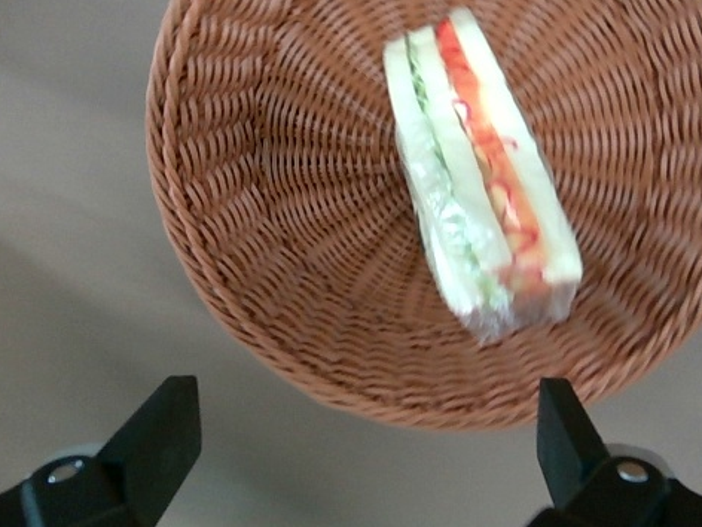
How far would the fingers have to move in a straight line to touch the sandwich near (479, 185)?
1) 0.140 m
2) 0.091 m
2)
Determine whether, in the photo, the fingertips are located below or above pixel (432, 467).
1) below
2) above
2)
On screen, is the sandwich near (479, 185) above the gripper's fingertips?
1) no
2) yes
2)
